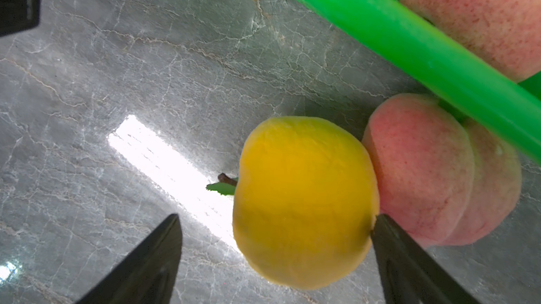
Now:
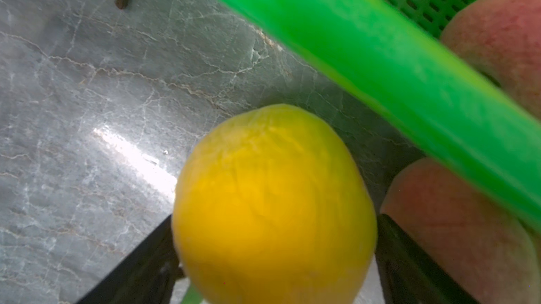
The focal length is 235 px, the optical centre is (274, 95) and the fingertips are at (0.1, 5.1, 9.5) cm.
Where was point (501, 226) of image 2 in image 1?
[441, 122]
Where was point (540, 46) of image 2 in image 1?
out of view
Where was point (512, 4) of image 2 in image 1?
out of view
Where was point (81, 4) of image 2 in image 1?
out of view
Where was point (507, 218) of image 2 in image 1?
[445, 116]
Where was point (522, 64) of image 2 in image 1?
[442, 3]
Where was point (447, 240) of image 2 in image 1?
[406, 140]
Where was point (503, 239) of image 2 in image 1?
[443, 129]
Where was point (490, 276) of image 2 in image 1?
[437, 156]
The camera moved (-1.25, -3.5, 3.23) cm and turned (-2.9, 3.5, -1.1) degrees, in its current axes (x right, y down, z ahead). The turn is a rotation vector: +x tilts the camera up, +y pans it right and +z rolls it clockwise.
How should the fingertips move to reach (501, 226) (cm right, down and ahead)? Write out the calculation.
Match in image 1: (441, 122)
Lens distortion: small
With the camera's turn undone = (441, 122) rotated by (2.9, -3.5, 1.1) degrees = (419, 112)
Parallax in y = 112 - 226 = -114 px
Pixels from centre = 112 - 95 = 17 px
Depth = (focal length · move down - pixels from centre · move ahead) / parallax = (235 · (-3.5) - 17 · 3.23) / (-114) = (-822.5 - 54.91) / (-114) = -877.41 / (-114) = 7.7 cm
Right of the camera ≈ 7.5 cm
Down from the camera ≈ 4.0 cm
From the fingertips = (right, down, depth) - fingertips = (7.5, 4.0, 7.7) - (0.1, 5.1, 9.5) = (7.4, -1.1, -1.8) cm
Between the fingers? no
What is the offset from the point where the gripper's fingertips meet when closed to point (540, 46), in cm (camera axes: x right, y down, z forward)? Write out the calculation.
Match in image 1: out of view, so can't triangulate
Depth ≈ 7.8 cm
Right of the camera = (x - centre x) · depth / focal length = (540 - 274) · 7.8 / 235 = 8.8 cm
Down from the camera = (y - centre y) · depth / focal length = (46 - 95) · 7.8 / 235 = -1.6 cm
From the fingertips = (right, down, depth) - fingertips = (8.8, -1.6, 7.8) - (0.1, 5.1, 9.5) = (8.7, -6.7, -1.7) cm
Between the fingers? no
